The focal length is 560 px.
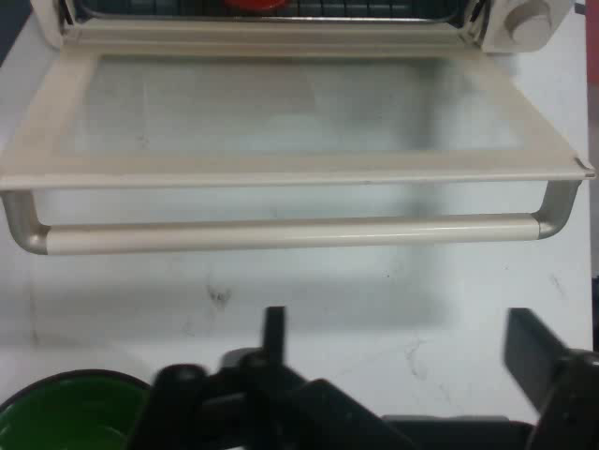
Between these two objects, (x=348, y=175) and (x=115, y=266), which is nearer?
(x=348, y=175)

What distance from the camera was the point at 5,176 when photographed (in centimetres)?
33.8

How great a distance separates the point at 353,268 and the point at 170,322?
16.0cm

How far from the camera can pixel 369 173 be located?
14.19 inches

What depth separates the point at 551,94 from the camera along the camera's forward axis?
0.594 m

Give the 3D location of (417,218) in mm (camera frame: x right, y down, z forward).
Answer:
(81, -4, 392)

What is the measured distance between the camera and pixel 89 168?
1.142ft

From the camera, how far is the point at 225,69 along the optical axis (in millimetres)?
570

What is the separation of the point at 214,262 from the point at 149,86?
198mm

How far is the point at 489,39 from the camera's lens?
1.751 feet

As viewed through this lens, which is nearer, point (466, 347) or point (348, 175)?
point (348, 175)

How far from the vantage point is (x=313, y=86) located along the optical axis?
576 millimetres

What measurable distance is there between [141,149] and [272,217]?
14.0cm

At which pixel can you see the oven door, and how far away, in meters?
[300, 112], 0.561 meters

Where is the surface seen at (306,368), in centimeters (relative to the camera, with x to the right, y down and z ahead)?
(0.5, 11.5, 45.1)

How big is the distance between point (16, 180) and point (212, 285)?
184mm

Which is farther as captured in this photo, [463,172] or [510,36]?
[510,36]

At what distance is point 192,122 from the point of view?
21.46 inches
